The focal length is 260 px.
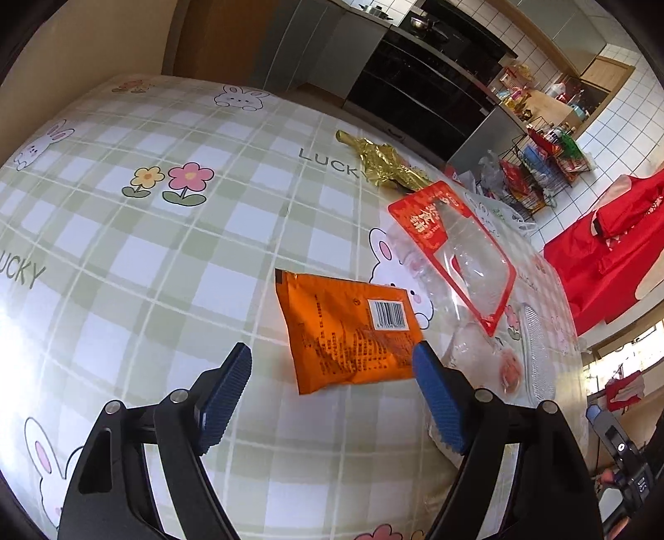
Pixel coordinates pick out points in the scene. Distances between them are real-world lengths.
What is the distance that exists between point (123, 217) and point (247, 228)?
10.2 centimetres

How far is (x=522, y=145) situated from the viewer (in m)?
1.123

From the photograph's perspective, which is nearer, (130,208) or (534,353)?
(130,208)

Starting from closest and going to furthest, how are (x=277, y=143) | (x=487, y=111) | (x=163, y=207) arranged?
1. (x=163, y=207)
2. (x=277, y=143)
3. (x=487, y=111)

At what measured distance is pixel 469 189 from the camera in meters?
1.283

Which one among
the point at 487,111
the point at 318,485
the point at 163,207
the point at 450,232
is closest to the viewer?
the point at 318,485

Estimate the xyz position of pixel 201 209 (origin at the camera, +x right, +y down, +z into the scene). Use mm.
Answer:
(-99, -51, 174)

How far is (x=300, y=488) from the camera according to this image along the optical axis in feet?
0.357

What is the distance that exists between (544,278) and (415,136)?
1.616 m

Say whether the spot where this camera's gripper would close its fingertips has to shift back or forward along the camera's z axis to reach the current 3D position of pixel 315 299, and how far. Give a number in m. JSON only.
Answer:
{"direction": "forward", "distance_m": 0.036}

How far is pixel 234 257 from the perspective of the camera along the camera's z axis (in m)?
0.167

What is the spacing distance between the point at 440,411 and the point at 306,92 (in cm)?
203.0

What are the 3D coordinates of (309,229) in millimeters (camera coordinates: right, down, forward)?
(-17, -38, 208)

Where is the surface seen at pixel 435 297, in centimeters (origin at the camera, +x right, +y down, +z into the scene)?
(10.3, 2.0, 23.4)

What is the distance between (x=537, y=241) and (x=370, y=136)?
4.497ft

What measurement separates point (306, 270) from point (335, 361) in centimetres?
6.9

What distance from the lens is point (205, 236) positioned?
165mm

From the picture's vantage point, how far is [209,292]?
148mm

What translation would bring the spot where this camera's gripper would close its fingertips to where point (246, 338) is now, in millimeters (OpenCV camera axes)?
(-50, 2, 14)

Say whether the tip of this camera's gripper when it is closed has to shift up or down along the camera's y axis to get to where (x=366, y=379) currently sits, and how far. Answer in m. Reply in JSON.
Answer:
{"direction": "down", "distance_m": 0.033}

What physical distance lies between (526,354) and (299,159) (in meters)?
0.371

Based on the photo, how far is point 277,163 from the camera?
0.236m

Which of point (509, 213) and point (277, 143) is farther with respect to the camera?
point (509, 213)

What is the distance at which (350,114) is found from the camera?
162.5 cm

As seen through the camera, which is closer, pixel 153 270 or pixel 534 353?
pixel 153 270

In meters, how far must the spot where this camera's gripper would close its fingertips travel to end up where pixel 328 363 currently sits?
0.025

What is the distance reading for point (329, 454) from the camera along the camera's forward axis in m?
0.127
